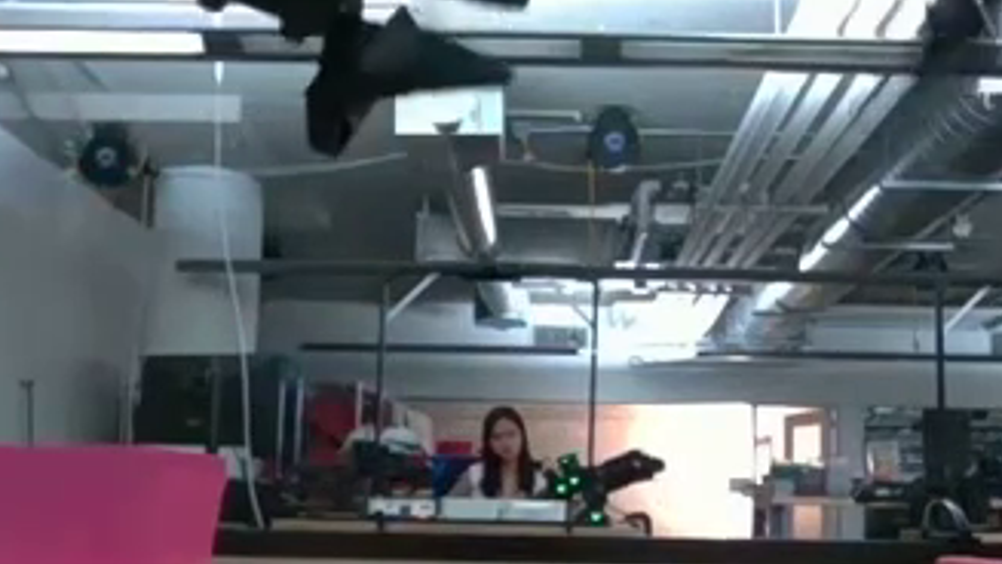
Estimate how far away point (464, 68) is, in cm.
46.4
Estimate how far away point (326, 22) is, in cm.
45.7
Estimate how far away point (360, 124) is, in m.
0.524
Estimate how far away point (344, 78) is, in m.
0.476
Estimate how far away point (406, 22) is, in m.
0.481
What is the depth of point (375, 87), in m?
0.467
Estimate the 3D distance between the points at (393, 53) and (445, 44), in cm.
2.5
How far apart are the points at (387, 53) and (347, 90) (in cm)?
2.8
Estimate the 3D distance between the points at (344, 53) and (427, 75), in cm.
4.3
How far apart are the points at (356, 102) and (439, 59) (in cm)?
4.4
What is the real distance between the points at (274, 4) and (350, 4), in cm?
3.5
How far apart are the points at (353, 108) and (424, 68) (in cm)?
4.1
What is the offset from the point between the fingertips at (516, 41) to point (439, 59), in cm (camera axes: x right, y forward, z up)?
-3.6, 1.7, -0.2
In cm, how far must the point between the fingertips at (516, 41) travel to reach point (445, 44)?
4.2
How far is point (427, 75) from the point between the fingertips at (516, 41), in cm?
4.4
